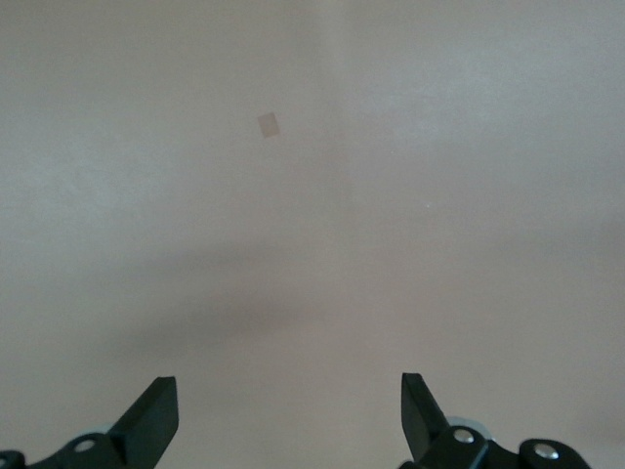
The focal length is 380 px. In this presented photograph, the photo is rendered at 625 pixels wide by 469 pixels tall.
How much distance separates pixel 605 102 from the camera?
489mm

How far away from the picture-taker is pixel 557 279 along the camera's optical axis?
535mm

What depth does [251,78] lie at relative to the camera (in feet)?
1.621

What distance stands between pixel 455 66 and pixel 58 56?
1.706ft

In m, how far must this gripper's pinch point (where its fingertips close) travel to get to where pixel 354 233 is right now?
0.378

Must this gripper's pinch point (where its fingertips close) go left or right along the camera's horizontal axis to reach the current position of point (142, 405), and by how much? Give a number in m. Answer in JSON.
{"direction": "left", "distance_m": 0.048}

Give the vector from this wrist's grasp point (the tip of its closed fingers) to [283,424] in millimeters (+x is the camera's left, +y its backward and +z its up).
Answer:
(40, -425, -228)

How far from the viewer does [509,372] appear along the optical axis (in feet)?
1.849

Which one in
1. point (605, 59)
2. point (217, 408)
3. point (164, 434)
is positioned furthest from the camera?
point (217, 408)

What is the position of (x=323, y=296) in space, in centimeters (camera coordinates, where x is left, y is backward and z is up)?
(-1.2, -54.8, -8.4)

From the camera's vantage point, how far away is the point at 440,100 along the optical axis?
0.494 metres

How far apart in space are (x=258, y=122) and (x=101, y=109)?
21.3 cm

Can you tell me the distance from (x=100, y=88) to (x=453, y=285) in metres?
0.555

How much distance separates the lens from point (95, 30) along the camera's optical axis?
487 mm

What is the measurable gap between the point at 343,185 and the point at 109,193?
32.6cm

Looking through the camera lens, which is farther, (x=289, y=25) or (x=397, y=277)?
(x=397, y=277)

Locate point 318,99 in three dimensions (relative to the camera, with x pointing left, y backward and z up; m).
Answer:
(-0.004, -0.497, 0.184)

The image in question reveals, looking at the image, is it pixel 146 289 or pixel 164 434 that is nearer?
pixel 164 434

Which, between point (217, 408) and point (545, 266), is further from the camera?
point (217, 408)

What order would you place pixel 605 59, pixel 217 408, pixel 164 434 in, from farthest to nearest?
pixel 217 408 > pixel 605 59 > pixel 164 434

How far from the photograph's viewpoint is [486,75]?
19.17 inches

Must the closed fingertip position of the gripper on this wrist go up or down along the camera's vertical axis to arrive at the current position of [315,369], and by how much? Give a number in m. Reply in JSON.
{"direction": "down", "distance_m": 0.135}

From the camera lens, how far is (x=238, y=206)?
0.526 m

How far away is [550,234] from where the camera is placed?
52.3 cm

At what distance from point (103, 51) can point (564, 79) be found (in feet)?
1.977

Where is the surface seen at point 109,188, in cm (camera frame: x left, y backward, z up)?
(28.7, -52.5, 7.1)

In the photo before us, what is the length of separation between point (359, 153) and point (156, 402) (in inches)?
16.96
